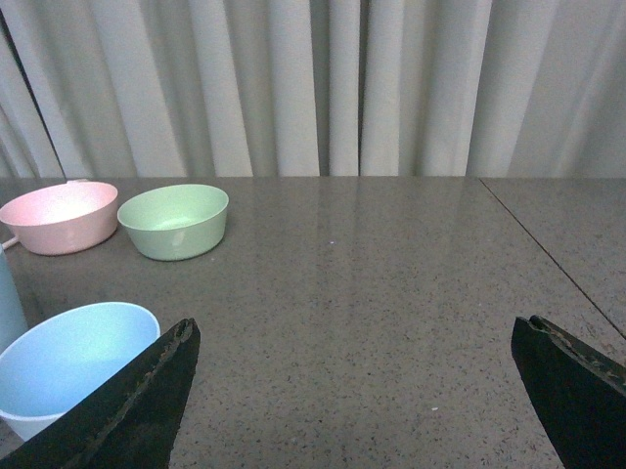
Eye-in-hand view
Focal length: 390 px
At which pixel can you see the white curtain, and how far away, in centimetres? (333, 88), 55.8 centimetres
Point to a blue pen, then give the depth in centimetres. There isn't a blue pen in this view.
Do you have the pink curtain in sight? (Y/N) N.
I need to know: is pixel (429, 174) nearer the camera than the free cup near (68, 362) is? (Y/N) N.
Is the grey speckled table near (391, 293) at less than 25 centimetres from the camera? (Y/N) N.
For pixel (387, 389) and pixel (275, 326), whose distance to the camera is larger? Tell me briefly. Farther: pixel (275, 326)
